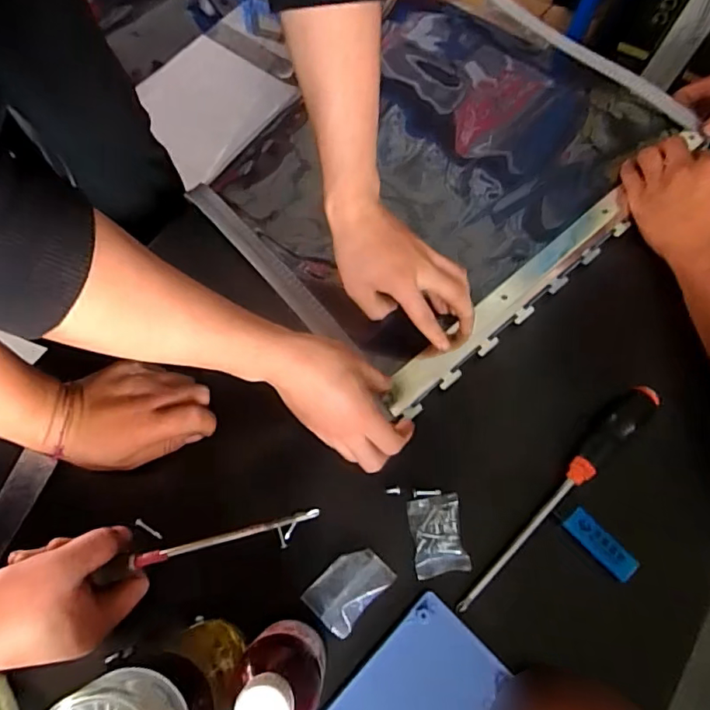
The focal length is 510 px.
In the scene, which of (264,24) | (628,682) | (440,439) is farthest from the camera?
(264,24)

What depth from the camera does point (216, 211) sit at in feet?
1.706

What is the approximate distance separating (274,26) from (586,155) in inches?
34.53

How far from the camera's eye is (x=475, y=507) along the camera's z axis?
0.518 metres

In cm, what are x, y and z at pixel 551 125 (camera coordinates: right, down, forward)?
(26.2, -30.5, 66.7)

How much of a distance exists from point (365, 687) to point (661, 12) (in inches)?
38.58

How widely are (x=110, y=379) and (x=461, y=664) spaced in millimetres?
378

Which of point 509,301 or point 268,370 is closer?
point 268,370

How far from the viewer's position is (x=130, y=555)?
376mm

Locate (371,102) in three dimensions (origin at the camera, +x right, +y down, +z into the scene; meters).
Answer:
(0.013, -0.195, 0.388)

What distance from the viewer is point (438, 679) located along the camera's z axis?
42.0 centimetres

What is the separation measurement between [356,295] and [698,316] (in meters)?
0.319

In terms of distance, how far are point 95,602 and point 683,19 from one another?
103.5 centimetres

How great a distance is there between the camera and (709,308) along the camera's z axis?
456 millimetres

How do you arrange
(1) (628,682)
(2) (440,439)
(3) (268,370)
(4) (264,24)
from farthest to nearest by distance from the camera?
(4) (264,24), (2) (440,439), (1) (628,682), (3) (268,370)

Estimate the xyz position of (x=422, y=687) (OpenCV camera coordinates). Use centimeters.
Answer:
(5.6, 27.6, 42.0)

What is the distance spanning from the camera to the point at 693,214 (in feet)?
1.592

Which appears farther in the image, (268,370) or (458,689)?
(458,689)

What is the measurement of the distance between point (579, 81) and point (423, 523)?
56.8 cm

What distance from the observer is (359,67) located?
14.46 inches

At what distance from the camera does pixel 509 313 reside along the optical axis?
0.489 m

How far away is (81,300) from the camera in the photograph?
235mm

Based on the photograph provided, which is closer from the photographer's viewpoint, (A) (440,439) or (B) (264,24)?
(A) (440,439)
